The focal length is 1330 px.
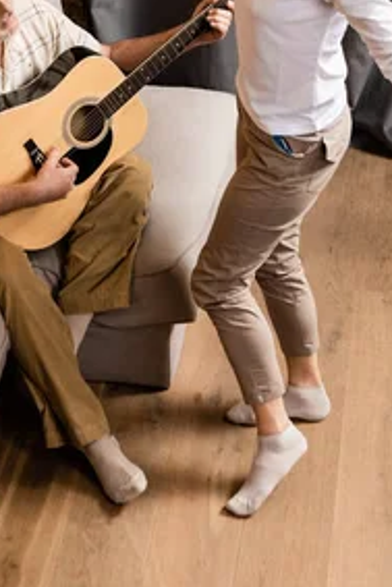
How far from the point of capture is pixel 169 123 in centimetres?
296

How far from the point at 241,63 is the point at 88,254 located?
20.8 inches

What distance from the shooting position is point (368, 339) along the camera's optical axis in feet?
9.88

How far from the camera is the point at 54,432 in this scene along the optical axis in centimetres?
257

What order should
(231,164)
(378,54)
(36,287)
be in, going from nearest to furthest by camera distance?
(378,54) < (36,287) < (231,164)

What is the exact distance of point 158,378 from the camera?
2852mm

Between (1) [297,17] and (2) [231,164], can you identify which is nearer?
(1) [297,17]

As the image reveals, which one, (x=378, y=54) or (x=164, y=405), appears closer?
(x=378, y=54)

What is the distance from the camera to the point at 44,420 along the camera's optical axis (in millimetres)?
2557

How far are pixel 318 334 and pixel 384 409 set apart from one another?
24cm

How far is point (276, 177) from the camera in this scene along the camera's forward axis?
231 cm

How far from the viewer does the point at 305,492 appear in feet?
8.64

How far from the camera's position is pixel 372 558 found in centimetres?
250

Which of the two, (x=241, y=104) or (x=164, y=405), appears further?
(x=164, y=405)

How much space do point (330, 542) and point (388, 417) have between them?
0.37 meters

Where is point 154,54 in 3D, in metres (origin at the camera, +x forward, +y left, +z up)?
(2.45, 0.08, 0.44)

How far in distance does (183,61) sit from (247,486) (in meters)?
1.45

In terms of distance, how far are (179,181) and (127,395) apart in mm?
472

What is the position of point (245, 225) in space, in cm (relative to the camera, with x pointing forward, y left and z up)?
(235, -9, 12)

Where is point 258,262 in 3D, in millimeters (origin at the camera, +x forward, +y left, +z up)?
(2435, -113, 57)

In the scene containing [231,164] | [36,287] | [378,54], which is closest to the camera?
[378,54]

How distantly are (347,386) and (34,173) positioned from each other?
841 mm

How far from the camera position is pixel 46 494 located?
8.66 feet
